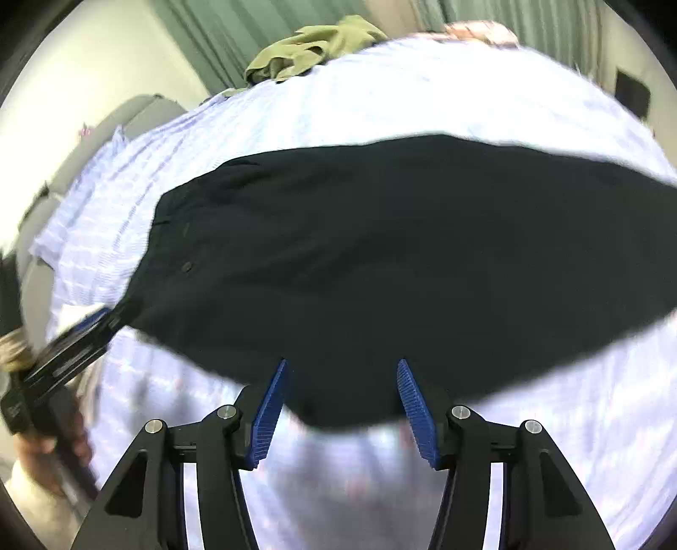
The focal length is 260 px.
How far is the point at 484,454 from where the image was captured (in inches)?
2.09

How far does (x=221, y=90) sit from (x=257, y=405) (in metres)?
2.377

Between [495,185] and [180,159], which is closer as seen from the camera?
[495,185]

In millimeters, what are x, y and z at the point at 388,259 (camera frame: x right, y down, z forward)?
(34, -23, 185)

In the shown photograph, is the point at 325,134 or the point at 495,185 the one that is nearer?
the point at 495,185

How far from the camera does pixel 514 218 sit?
16.9 centimetres

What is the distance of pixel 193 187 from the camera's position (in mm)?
301

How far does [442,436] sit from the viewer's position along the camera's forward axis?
0.065 metres

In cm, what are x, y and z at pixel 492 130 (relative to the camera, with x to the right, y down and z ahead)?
(18.4, -19.6, 23.4)

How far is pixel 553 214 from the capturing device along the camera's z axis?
6.32 inches

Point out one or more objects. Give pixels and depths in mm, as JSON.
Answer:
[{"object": "lilac striped floral bedsheet", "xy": [423, 93], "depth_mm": 312}]

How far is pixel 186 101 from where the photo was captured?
4.558 feet

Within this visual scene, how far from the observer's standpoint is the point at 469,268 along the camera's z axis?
0.533 feet

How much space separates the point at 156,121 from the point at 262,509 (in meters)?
1.587

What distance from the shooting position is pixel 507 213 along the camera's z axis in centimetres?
17.3

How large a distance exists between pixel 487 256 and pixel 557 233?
7.4 cm

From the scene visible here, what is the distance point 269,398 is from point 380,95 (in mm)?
449

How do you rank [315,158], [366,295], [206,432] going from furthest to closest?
[315,158] > [366,295] > [206,432]
